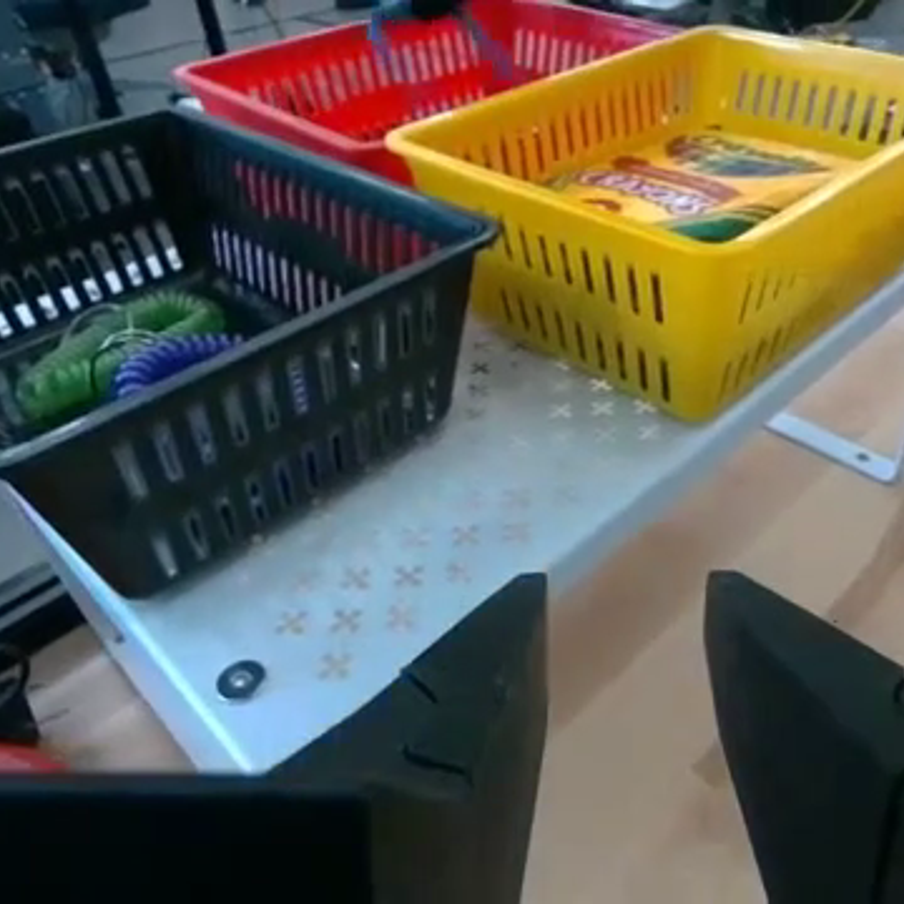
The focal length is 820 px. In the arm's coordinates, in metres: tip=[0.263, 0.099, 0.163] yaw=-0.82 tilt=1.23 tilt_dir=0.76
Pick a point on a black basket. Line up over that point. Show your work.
Black basket: at (129, 355)
Going straight down, the gripper lands: below the picture
Gap right in the picture ≈ -0.126 m
Gap up in the picture ≈ 0.110 m
Picture right, in the arm's axes = (cos(yaw), sin(yaw)) = (cos(-0.82), sin(-0.82)) = (0.682, -0.731)
Picture up, in the arm's axes = (-sin(yaw), cos(yaw)) = (0.731, 0.682)
Move = gap right · picture right + gap up · picture up = -0.126 · (0.682, -0.731) + 0.110 · (0.731, 0.682) = (-0.006, 0.167) m
Goal = tip + move = (0.263, 0.099) + (-0.006, 0.167) = (0.257, 0.266) m
Distance to move = √((-0.006)² + 0.167²) = 0.167 m
Lined up before the move (within 0.02 m)? 0.167 ≥ 0.02, so no
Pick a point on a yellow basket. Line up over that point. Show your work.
Yellow basket: at (729, 212)
Going straight down, the gripper lands: below the picture
Gap right in the picture ≈ 0.035 m
Gap up in the picture ≈ 0.134 m
Picture right, in the arm's axes = (cos(yaw), sin(yaw)) = (cos(-0.82), sin(-0.82)) = (0.682, -0.731)
Picture up, in the arm's axes = (-sin(yaw), cos(yaw)) = (0.731, 0.682)
Move = gap right · picture right + gap up · picture up = 0.035 · (0.682, -0.731) + 0.134 · (0.731, 0.682) = (0.122, 0.066) m
Goal = tip + move = (0.263, 0.099) + (0.122, 0.066) = (0.385, 0.165) m
Distance to move = √(0.122² + 0.066²) = 0.139 m
Lined up before the move (within 0.02 m)? 0.139 ≥ 0.02, so no
